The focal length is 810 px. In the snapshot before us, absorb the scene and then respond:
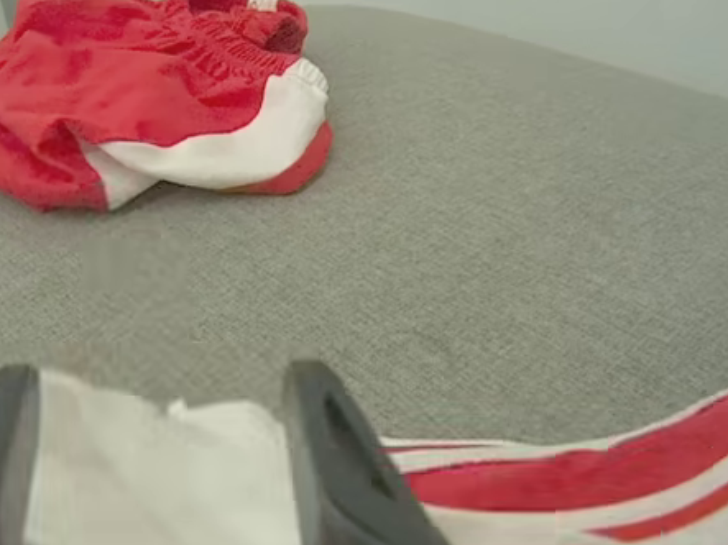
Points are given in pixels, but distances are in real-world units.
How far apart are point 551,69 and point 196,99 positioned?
17.9 centimetres

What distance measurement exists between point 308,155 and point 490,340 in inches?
4.94

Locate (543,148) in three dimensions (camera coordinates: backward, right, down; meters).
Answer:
(-0.353, 0.070, -0.049)

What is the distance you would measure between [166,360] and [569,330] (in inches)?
4.87

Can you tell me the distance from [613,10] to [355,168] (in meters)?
0.365

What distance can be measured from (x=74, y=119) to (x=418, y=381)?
0.204m

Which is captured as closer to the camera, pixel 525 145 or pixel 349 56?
pixel 525 145

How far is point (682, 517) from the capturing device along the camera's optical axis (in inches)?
6.84

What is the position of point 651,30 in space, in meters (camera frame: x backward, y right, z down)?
(-0.628, 0.193, -0.165)

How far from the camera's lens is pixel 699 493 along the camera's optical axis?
177 mm

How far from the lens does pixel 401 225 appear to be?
30.9 cm

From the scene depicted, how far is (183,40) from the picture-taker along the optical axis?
15.57 inches

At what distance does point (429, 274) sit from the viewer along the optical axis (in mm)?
282

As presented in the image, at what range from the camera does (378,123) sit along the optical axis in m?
0.391

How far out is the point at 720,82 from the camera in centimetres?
60.7

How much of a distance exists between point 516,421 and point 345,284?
8.3cm

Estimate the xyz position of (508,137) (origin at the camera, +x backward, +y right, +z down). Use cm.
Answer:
(-36.4, 5.8, -5.5)

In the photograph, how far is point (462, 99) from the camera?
0.406m

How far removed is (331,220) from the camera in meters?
0.317
